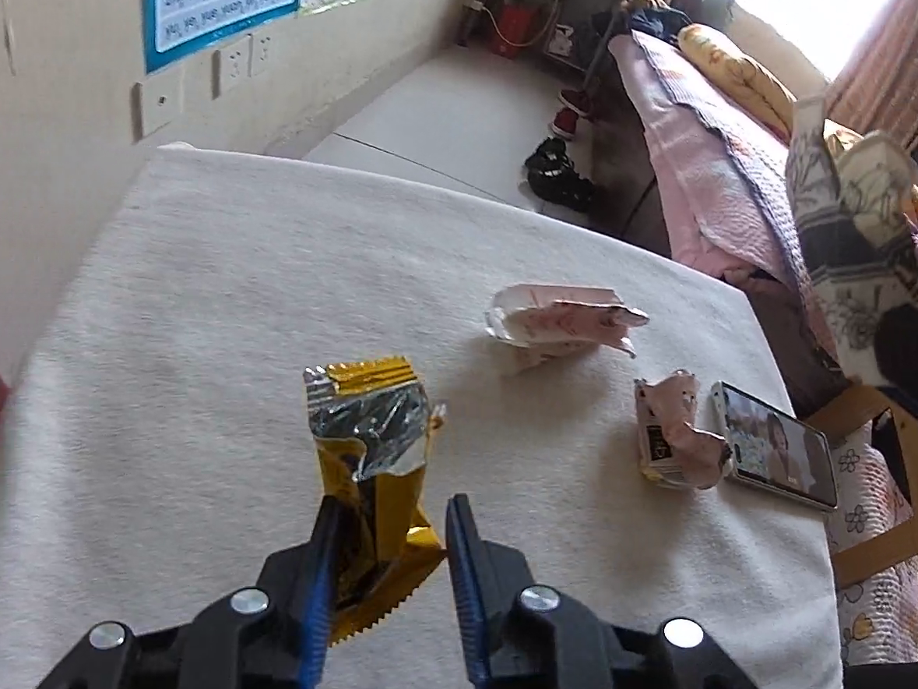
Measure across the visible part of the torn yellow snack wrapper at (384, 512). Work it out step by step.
Real size ≈ 6.2 cm
Endpoints: (369, 361), (394, 608)
Size in the image = sqrt((394 - 369)^2 + (608 - 361)^2) = 248 px
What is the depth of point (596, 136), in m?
1.40
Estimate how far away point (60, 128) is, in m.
0.38
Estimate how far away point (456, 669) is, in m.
0.17
